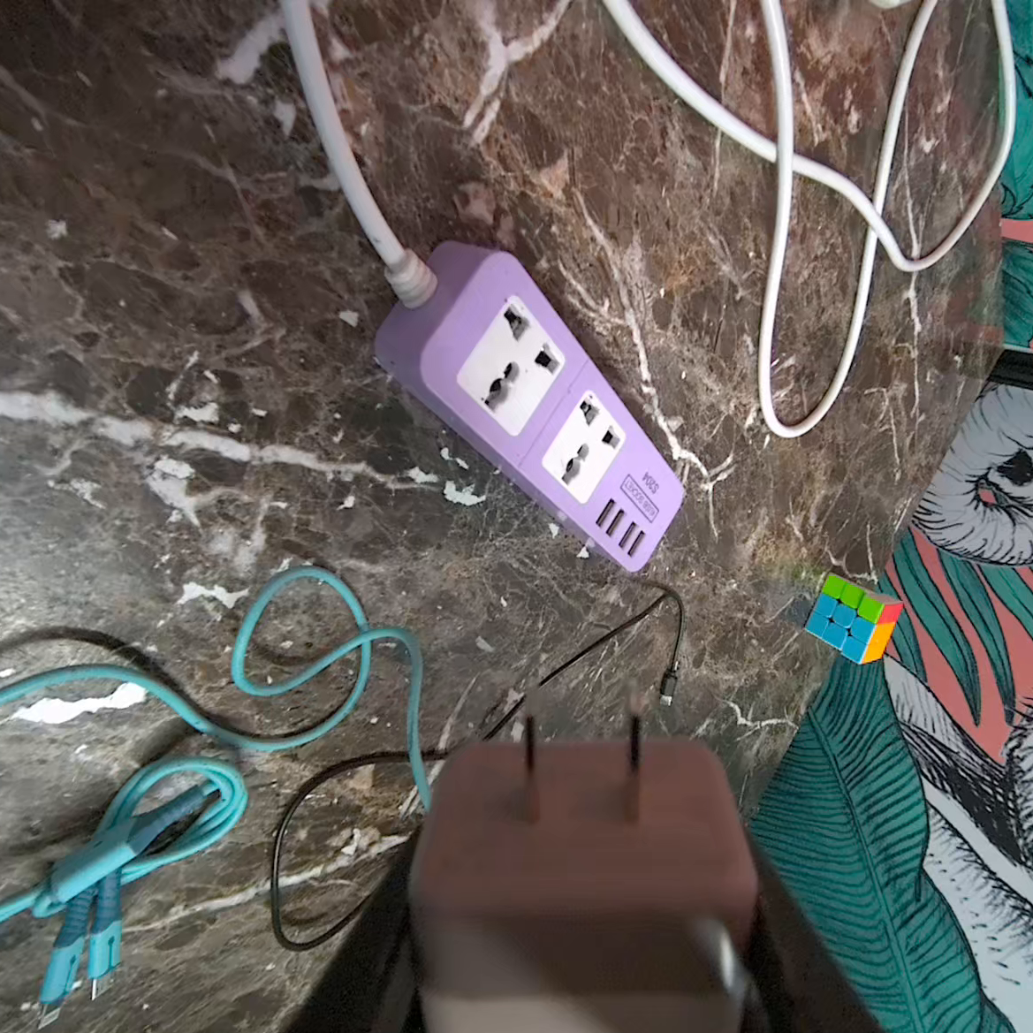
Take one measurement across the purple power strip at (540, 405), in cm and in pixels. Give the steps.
Actual span ~ 5.2 cm
Edge pixels: (493, 460), (586, 354)
Apparent span = sqrt((586 - 493)**2 + (460 - 354)**2) = 141 px
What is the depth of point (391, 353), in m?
0.192
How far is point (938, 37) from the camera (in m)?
0.372
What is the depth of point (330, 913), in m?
0.275
